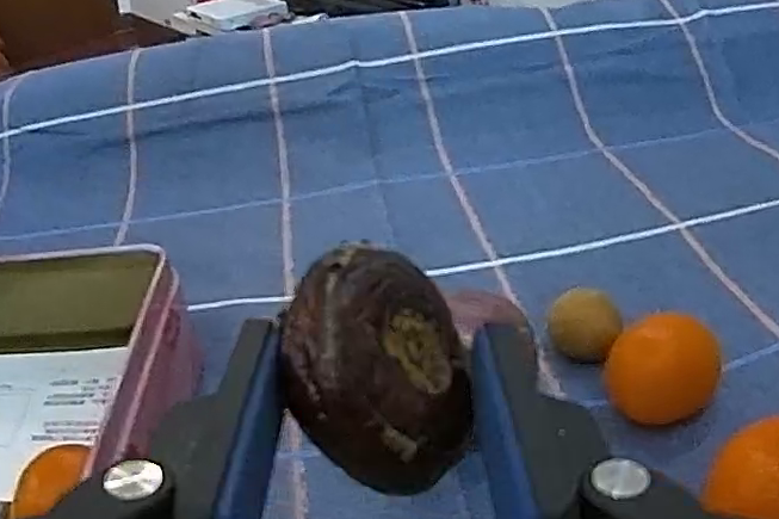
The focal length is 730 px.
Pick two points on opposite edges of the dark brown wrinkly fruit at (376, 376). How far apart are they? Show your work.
Physical size ≈ 4.0 cm
Opposite edges: (376, 247), (376, 492)
Size in the image = 492 − 247 = 245 px
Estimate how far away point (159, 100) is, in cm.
42.9
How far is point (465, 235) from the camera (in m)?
0.329
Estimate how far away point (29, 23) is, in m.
3.936
